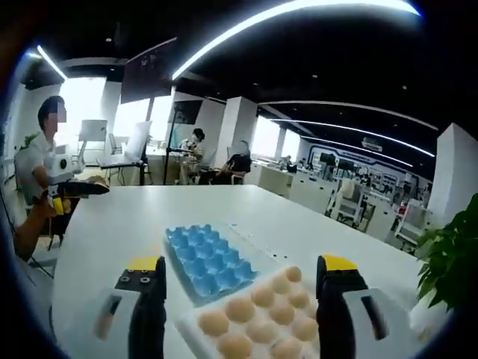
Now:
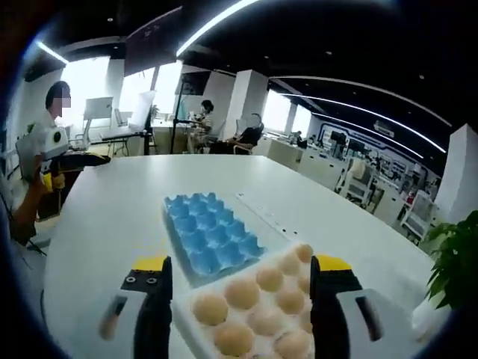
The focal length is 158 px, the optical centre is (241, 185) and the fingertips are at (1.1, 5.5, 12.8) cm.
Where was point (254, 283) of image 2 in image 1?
[249, 301]
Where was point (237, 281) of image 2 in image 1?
[235, 299]
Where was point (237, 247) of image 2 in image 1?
[234, 273]
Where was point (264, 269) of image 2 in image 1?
[258, 289]
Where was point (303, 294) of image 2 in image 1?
[294, 308]
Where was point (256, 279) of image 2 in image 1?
[251, 297]
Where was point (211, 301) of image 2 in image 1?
[214, 317]
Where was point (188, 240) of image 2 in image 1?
[190, 267]
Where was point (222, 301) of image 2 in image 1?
[223, 316]
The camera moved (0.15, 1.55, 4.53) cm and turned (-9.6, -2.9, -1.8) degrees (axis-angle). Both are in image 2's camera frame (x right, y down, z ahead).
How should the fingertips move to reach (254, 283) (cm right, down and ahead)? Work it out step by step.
Match in image 1: (249, 301)
Lens distortion: too large to triangulate
Estimated depth ~ 19.9 cm
Right of the camera ~ 1.9 cm
Down from the camera ~ 14.3 cm
From the fingertips = (right, down, depth) - fingertips = (1.9, 14.3, 19.9) - (1.1, 5.5, 12.8) = (0.8, 8.8, 7.1) cm
Is that point where the fingertips would close? no
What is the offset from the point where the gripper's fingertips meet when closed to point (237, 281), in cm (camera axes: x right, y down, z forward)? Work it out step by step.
Match in image 1: (235, 299)
Lens distortion: too large to triangulate
Estimated depth ~ 19.8 cm
Right of the camera ~ -0.6 cm
Down from the camera ~ 13.9 cm
From the fingertips = (right, down, depth) - fingertips = (-0.6, 13.9, 19.8) - (1.1, 5.5, 12.8) = (-1.7, 8.4, 7.0) cm
Is that point where the fingertips would close? no
